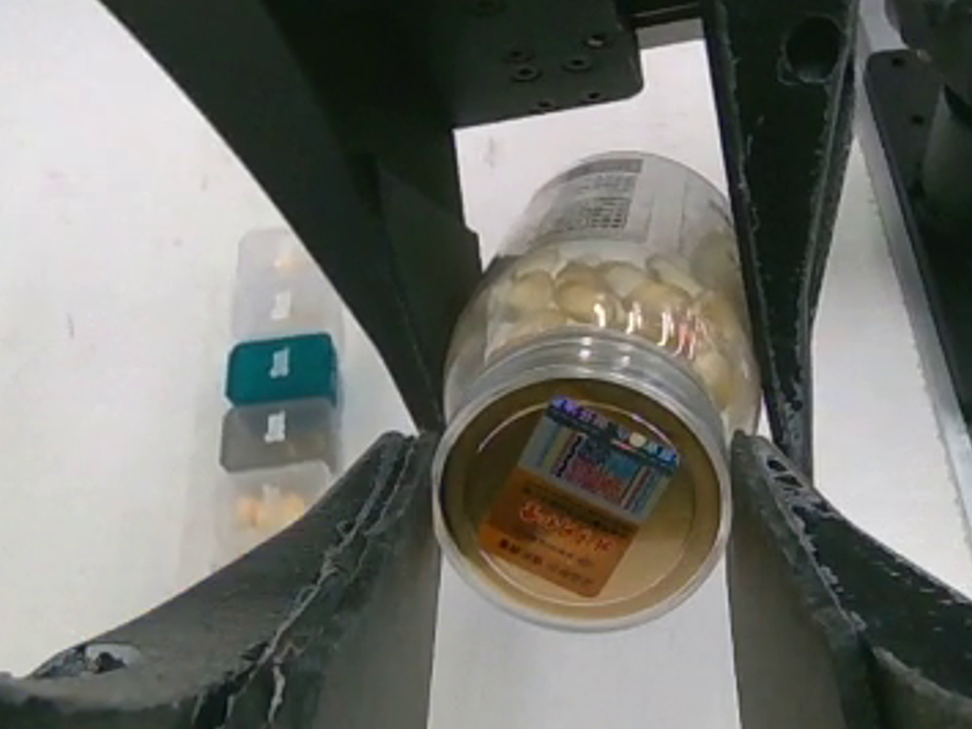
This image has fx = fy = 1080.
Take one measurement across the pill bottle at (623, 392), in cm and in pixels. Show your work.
Real size ≈ 4.7 cm
Endpoints: (446, 372), (756, 408)
Apparent size = √((756 - 446)² + (408 - 372)²) = 312 px
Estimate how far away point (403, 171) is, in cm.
17.7
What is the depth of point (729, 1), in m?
0.136
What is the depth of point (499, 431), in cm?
13.8
